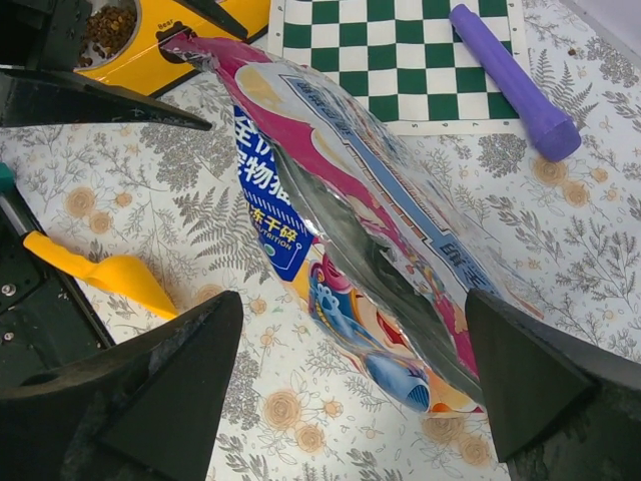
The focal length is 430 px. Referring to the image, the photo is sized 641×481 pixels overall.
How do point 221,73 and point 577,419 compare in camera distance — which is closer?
point 577,419

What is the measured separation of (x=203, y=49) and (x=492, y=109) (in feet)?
1.262

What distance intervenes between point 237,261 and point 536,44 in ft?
1.526

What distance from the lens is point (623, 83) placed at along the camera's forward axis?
1.663 ft

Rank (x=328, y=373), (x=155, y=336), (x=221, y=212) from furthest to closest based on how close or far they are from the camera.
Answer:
(x=221, y=212) > (x=328, y=373) > (x=155, y=336)

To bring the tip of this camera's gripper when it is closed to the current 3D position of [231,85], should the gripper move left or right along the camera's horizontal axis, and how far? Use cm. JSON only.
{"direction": "left", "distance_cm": 6.0}

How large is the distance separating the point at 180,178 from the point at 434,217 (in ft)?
1.252

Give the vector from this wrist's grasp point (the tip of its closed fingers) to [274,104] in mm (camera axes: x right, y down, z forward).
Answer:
(-37, -98, 102)

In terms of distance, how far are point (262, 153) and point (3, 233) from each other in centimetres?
42.7

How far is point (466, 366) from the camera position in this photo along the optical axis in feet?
0.608

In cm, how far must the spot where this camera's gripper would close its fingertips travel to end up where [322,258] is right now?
17.1

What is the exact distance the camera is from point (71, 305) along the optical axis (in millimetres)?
531

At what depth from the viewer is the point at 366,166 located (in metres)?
0.255

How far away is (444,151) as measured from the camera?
20.35 inches

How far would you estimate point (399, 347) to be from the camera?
0.930 ft

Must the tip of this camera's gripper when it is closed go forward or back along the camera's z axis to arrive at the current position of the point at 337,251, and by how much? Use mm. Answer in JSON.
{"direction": "forward", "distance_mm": 66}

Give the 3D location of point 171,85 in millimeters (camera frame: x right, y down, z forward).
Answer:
(-194, -203, 586)

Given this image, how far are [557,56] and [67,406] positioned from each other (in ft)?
2.062

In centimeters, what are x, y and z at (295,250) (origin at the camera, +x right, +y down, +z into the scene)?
(-1.9, 0.8, 34.3)

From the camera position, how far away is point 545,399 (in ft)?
0.277

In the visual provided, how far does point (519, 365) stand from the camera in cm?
9.8

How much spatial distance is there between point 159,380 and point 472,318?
97 mm

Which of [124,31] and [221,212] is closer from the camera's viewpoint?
[221,212]

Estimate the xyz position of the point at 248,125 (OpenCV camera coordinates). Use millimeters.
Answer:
(-49, -79, 303)

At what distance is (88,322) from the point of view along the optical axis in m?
0.526

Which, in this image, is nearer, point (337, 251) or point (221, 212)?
point (337, 251)

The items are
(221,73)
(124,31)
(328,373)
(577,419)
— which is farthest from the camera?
(124,31)
